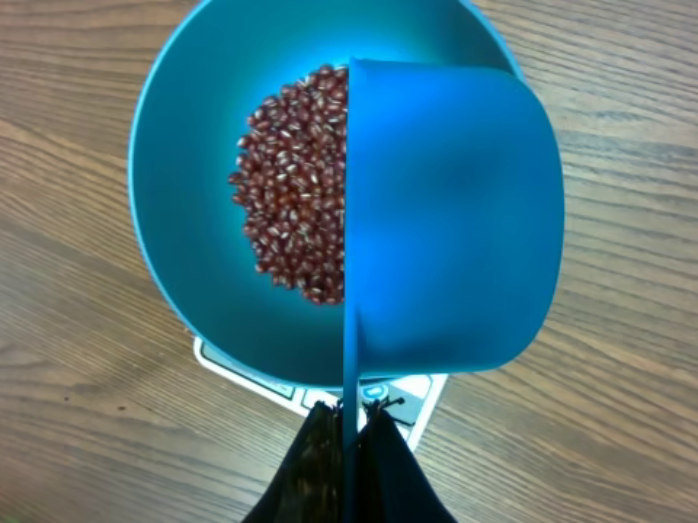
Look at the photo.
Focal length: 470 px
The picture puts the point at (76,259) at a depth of 13.4 inches.
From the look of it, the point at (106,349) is 13.5 inches from the camera.
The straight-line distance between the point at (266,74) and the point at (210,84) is 1.2 inches.
